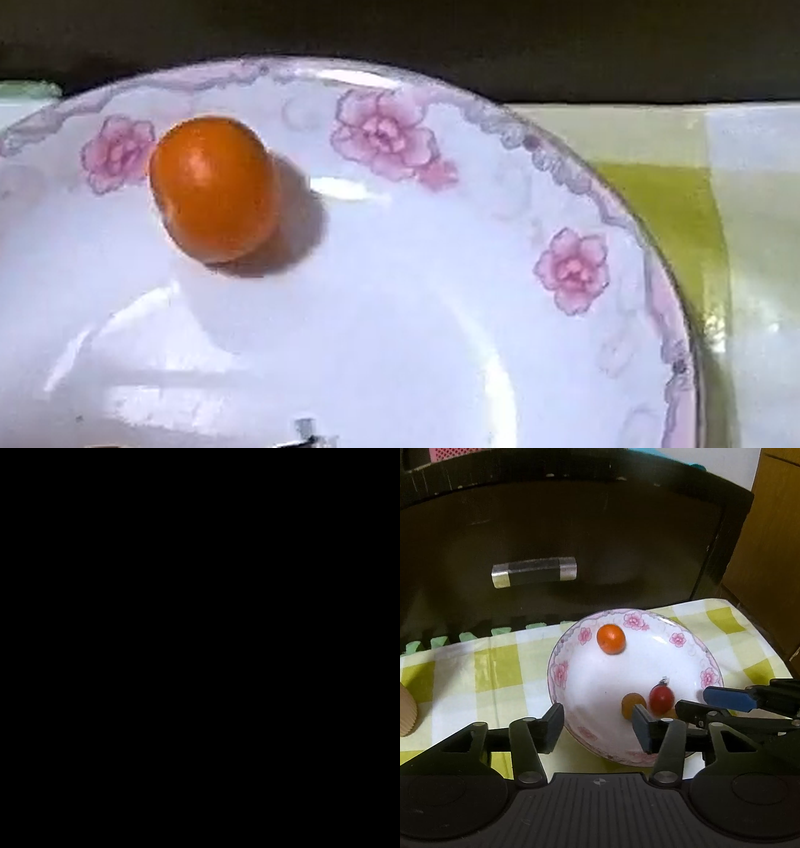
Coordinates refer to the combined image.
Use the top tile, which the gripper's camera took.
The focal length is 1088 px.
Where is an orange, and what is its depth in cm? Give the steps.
Pixel: (219, 189)
Endpoints: (195, 118), (240, 262)
Size in pixels = √((240 − 195)² + (262 − 118)²) = 151 px
Real size ≈ 3.4 cm
Depth = focal length × real size ÷ size in pixels = 1088 × 3.4 ÷ 151 = 24.5 cm
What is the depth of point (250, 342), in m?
0.24
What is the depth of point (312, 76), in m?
0.26
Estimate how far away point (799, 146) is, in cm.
26.1
